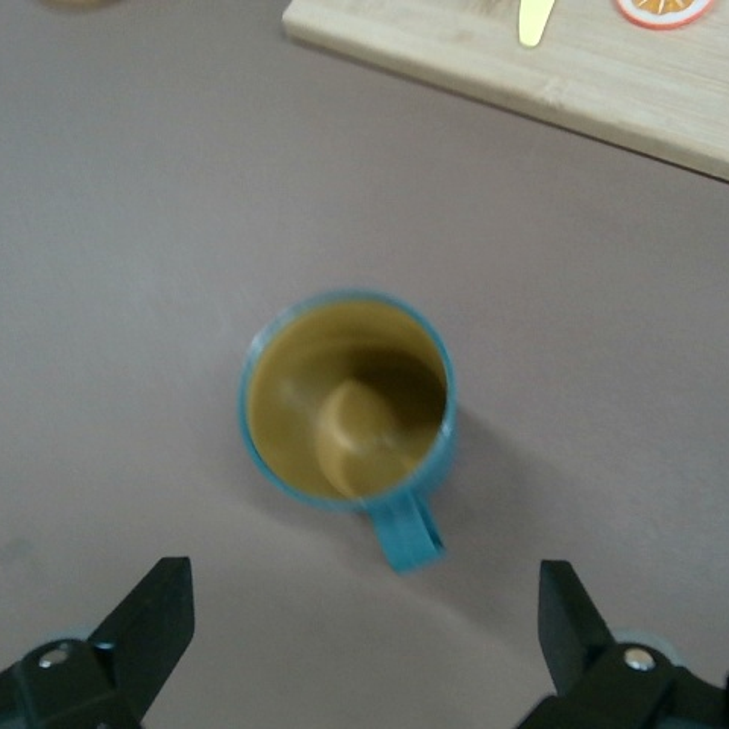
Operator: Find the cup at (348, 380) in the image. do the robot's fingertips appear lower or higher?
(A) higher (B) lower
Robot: (B) lower
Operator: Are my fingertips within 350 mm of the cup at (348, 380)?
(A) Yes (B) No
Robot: (A) Yes
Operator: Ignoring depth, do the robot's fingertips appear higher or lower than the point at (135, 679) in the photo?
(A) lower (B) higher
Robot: (B) higher
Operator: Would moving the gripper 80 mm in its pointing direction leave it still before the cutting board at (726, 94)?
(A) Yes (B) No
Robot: (A) Yes
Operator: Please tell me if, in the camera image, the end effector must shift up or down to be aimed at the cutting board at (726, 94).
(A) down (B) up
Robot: (B) up
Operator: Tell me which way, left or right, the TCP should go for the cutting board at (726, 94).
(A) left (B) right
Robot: (B) right
